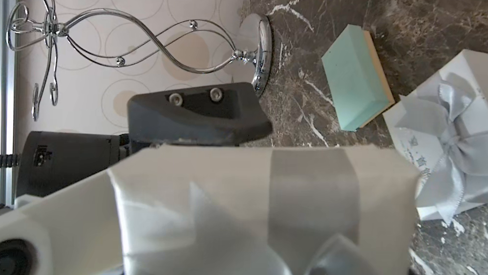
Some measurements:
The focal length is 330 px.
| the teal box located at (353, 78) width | 5.3 cm |
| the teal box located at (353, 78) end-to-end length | 8.2 cm |
